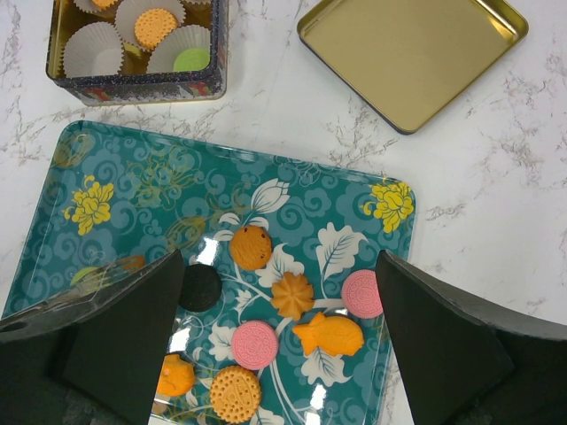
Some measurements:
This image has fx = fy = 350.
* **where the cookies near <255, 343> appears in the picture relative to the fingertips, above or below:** below
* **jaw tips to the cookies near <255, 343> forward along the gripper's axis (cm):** 3.6
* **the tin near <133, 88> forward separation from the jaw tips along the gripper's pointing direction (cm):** 24.5
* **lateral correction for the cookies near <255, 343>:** left
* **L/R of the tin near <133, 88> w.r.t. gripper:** left
